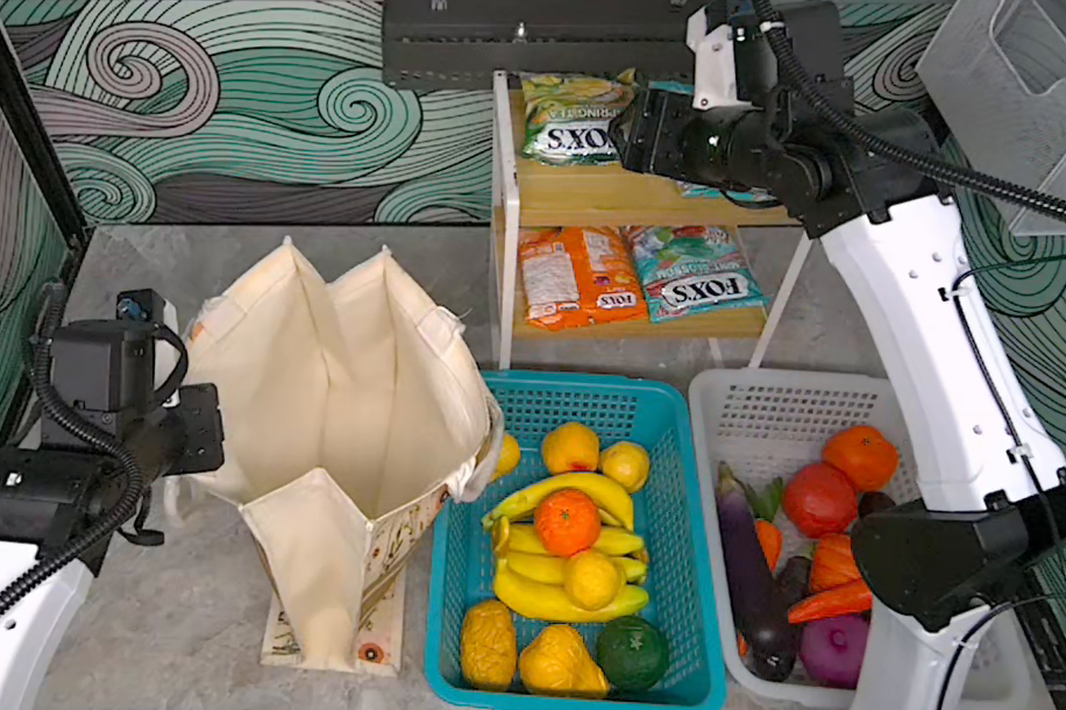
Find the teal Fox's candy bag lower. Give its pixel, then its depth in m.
(690, 272), 0.928 m
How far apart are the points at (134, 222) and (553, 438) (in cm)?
71.4
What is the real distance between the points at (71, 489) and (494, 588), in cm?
48.7
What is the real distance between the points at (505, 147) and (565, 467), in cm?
36.4
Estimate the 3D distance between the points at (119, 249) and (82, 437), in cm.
73.0
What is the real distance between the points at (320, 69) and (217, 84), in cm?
13.9
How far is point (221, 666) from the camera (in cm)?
84.3
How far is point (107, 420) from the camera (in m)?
0.536
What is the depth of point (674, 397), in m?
0.928
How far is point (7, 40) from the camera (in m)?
1.036
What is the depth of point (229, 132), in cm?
115.8
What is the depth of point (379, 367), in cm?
98.4
